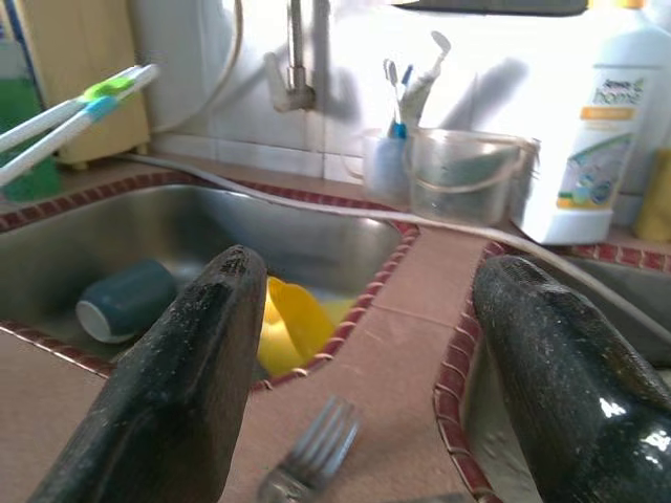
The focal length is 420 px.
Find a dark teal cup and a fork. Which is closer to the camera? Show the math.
Dark teal cup: pixel (120, 306), depth ≈ 48.4 cm
Fork: pixel (304, 474), depth ≈ 18.6 cm
Comparison: 18.6 < 48.4
Closer: fork
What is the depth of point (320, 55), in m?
0.54
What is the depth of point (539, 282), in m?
0.08
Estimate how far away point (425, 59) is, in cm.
41.4
